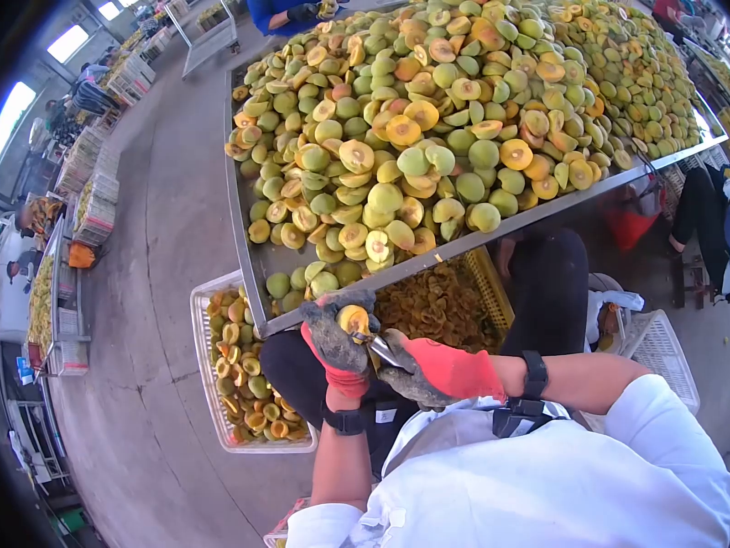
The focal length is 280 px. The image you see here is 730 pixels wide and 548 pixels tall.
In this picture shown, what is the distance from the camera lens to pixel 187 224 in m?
1.17

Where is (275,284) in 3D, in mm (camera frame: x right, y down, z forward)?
(-189, 21, 571)

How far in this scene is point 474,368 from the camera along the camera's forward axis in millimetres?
264

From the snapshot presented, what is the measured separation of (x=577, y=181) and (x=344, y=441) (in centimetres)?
61.8

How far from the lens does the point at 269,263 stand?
1.997 feet

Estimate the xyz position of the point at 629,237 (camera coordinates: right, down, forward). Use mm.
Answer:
(1042, -165, 734)

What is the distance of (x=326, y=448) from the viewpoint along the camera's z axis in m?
0.31

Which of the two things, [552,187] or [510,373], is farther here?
[552,187]

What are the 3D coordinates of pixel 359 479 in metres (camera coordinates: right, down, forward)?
(-0.014, 0.274, 0.304)

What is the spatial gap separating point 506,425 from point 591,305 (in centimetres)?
47.2

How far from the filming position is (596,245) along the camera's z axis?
0.90 m

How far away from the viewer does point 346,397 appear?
317 millimetres

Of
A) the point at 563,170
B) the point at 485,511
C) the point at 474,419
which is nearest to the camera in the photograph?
the point at 485,511

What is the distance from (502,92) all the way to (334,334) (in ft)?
1.74

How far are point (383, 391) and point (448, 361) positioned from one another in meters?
0.14

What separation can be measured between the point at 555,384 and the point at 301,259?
0.52 meters

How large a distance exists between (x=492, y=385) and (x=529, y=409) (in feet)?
0.18

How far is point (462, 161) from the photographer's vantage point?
48.7cm

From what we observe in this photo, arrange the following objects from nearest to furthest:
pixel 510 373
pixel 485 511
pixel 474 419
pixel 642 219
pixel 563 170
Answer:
pixel 485 511 → pixel 510 373 → pixel 474 419 → pixel 563 170 → pixel 642 219

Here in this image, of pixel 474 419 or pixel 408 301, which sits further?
pixel 408 301

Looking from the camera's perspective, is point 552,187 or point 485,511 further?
point 552,187

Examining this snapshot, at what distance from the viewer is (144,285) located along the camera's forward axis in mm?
1187

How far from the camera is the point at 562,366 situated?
0.25m
